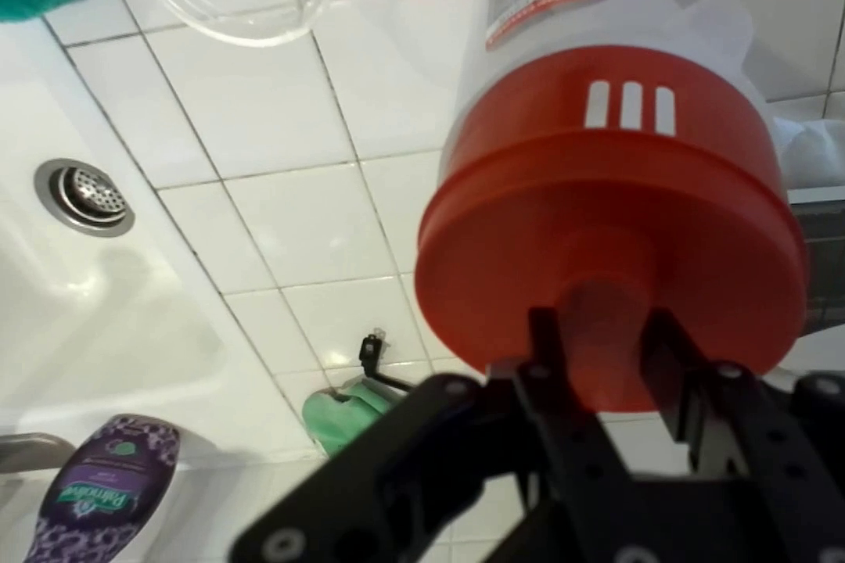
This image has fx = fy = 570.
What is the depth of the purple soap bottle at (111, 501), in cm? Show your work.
Physical size ≈ 10.1 cm
Endpoints: (61, 469), (145, 524)
Size in the image = sqrt((145 - 61)^2 + (524 - 469)^2) = 100 px
Depth = focal length * physical size / size in the image = 570 * 10.1 / 100 = 57.6 cm
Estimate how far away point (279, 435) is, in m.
0.661
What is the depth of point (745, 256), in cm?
16.4
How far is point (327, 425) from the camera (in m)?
0.617
